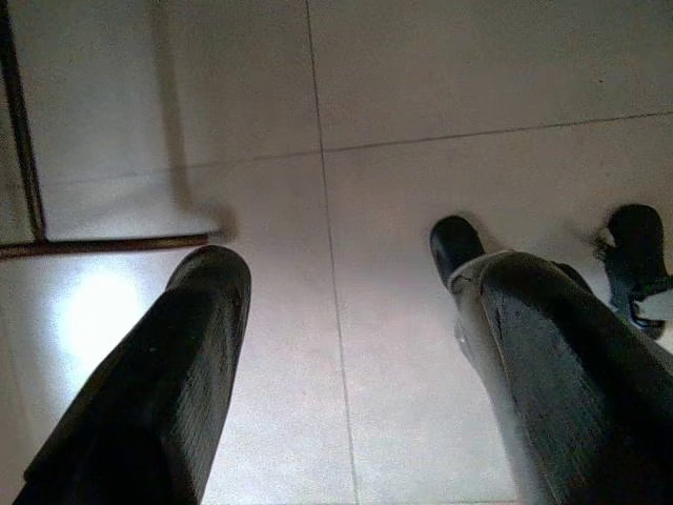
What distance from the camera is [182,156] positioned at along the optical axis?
0.616 meters

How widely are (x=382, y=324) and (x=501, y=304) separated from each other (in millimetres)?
545

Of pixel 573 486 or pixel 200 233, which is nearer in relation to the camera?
pixel 573 486

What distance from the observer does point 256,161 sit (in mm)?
608

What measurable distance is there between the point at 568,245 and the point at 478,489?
1.291 feet

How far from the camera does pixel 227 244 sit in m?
0.626

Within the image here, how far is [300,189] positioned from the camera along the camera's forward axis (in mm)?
609

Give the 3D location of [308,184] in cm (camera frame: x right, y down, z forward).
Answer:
(-4.4, -9.2, 60.7)

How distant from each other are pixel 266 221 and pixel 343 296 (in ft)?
0.508

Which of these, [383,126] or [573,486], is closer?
[573,486]

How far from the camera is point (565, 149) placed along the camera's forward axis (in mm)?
574

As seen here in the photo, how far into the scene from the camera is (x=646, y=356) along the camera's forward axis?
0.062 metres

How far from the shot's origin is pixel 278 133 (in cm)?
60.2

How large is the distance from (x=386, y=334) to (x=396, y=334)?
15 millimetres

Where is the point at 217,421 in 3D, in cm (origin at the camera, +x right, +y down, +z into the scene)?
(-2.2, 3.2, 7.8)

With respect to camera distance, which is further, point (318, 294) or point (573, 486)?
point (318, 294)

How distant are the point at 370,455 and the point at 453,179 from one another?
1.418 feet

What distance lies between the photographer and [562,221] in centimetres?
58.6

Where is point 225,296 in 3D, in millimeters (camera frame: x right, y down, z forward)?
(-21, 9, 80)

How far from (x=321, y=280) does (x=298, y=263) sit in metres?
0.041

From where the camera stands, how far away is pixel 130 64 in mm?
605
